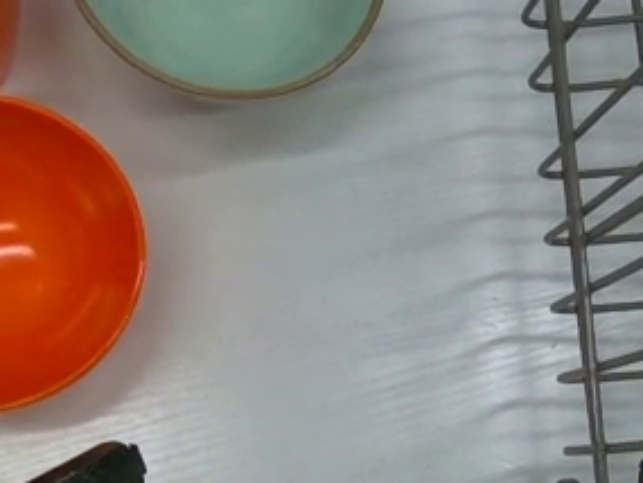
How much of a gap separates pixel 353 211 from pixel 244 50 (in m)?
0.08

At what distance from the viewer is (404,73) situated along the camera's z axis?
0.41m

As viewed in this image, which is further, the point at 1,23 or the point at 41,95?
the point at 41,95

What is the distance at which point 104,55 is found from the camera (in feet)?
1.31

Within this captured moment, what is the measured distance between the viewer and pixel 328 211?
390 mm

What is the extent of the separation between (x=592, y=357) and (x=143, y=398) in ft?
0.60

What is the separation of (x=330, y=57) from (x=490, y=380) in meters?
0.15

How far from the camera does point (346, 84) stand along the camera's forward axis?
0.41 meters

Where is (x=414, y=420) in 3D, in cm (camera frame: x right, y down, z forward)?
(3.9, 7.6, 36.8)

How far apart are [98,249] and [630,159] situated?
0.23 m

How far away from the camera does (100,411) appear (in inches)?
14.05

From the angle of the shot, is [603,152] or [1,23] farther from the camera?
[603,152]

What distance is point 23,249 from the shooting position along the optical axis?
35.0 centimetres

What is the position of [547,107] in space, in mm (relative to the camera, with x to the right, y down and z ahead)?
(106, -63, 416)

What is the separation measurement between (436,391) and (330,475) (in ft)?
0.19

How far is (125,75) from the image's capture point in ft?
1.30

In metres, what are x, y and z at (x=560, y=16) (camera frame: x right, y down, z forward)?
(0.100, -0.093, 0.372)

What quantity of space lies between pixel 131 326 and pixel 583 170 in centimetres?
20.2

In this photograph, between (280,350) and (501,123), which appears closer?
(280,350)

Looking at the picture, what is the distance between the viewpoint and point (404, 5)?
42.1cm

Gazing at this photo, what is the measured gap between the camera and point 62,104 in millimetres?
390
